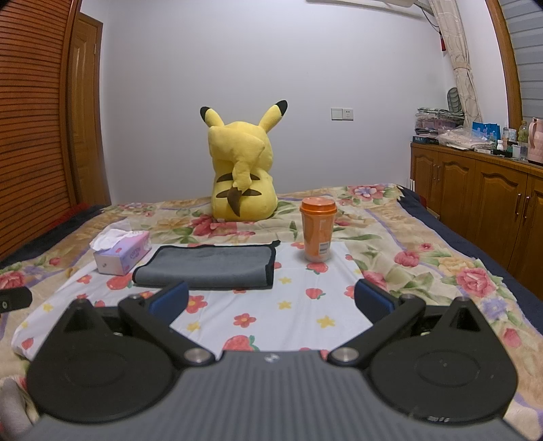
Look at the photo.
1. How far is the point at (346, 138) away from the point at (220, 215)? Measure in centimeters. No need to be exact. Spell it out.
One hundred twenty-six centimetres
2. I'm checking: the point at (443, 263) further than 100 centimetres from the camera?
Nope
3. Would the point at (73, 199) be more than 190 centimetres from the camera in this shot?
Nope
